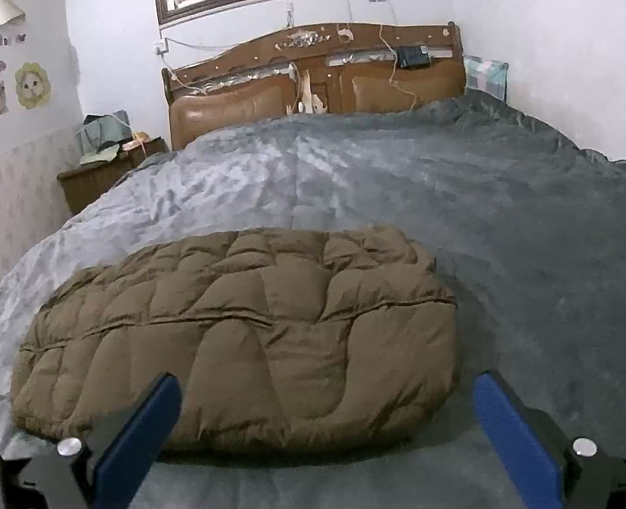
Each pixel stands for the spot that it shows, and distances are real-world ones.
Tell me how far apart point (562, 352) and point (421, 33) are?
218.2 centimetres

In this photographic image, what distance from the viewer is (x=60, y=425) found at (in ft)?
0.869

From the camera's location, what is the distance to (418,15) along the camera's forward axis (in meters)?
1.826

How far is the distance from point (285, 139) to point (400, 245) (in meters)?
1.247

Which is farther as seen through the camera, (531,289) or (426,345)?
(531,289)

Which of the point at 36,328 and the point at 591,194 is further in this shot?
the point at 591,194

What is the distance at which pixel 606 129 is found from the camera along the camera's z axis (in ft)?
2.654

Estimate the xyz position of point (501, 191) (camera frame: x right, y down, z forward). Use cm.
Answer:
(41.8, -14.6, 70.6)

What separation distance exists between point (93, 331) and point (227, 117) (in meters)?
1.916

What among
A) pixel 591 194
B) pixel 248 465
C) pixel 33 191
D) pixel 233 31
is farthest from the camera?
pixel 233 31

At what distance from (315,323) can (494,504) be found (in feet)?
0.717

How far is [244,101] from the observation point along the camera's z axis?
198.3cm

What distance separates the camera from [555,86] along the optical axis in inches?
40.93

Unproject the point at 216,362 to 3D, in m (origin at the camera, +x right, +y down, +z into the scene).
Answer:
(-0.081, 0.089, 0.280)

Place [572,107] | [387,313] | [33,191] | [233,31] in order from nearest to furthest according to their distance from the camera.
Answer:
[387,313] < [572,107] < [33,191] < [233,31]

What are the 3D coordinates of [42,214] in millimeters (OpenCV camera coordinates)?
(-1689, -274, 1744)

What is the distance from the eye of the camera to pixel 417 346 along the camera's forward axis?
0.281 meters

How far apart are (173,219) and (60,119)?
6.388 ft

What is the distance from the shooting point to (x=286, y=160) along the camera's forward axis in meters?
1.264

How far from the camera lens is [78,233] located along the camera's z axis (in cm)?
87.8

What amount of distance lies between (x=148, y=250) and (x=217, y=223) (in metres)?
0.302

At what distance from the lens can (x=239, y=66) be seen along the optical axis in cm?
199.7

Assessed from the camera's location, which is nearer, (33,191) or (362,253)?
(362,253)
